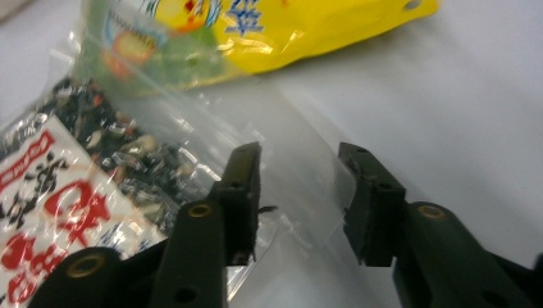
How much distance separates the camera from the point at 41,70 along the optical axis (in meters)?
0.201

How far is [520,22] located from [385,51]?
2.44 inches

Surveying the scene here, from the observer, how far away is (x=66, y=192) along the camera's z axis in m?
0.123

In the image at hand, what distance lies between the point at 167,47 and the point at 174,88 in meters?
0.022

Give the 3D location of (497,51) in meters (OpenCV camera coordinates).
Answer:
(0.107, -0.048, 0.130)

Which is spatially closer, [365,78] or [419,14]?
[419,14]

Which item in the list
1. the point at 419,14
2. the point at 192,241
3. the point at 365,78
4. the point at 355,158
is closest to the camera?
the point at 192,241

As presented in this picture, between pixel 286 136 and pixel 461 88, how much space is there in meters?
0.085

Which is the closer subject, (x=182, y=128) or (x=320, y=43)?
(x=320, y=43)

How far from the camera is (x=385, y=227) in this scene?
73mm

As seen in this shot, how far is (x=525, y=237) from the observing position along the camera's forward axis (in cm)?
10.5

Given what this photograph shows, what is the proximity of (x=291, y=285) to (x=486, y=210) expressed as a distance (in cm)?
8.4

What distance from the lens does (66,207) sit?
120mm

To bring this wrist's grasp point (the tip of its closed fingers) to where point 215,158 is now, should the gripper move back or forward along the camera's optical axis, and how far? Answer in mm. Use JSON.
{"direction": "forward", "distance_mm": 28}

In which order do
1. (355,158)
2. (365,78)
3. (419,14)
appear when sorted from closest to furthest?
(355,158) → (419,14) → (365,78)

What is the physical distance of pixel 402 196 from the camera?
7.1 cm

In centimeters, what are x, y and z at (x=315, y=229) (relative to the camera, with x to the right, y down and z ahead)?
(2.0, 3.3, 12.2)

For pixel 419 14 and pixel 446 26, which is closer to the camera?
pixel 419 14

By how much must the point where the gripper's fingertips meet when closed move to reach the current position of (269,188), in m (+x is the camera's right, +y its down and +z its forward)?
(-0.009, 0.010, 0.021)

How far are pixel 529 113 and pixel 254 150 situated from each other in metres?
0.119

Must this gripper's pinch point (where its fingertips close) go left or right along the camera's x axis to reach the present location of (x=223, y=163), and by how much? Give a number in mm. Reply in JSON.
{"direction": "left", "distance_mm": 32}

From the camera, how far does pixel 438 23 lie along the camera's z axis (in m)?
0.142

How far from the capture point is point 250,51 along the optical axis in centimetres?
14.5

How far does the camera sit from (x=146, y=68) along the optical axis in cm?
15.6

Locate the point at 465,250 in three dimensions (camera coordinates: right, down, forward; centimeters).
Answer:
(3.9, 1.9, 5.5)

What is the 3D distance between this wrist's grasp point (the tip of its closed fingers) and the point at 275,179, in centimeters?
2.4

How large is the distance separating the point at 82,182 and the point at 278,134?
0.092m
